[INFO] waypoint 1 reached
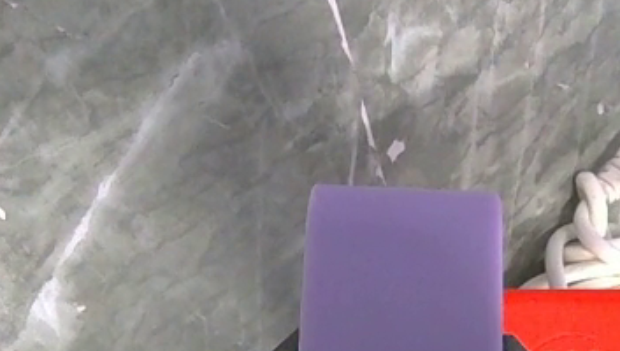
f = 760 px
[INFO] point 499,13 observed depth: 27.8 cm
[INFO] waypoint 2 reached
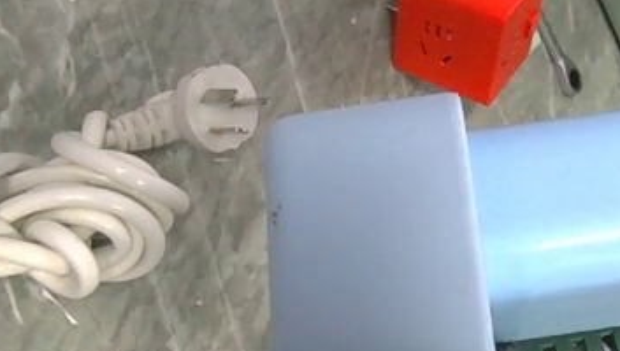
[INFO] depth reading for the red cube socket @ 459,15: 38.2 cm
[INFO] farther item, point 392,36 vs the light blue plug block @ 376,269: point 392,36
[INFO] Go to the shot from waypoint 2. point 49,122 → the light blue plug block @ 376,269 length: 24.0 cm
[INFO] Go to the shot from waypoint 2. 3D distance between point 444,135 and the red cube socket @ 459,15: 29.7 cm
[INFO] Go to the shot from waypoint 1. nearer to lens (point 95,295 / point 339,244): point 339,244
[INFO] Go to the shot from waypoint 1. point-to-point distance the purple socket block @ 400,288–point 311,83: 13.6 cm
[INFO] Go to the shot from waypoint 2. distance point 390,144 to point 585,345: 9.0 cm
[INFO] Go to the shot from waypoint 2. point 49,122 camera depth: 30.7 cm
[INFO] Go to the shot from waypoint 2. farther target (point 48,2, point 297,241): point 48,2
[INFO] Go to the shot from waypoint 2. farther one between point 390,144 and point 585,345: point 585,345
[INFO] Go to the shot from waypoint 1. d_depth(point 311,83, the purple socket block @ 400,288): 12.7 cm
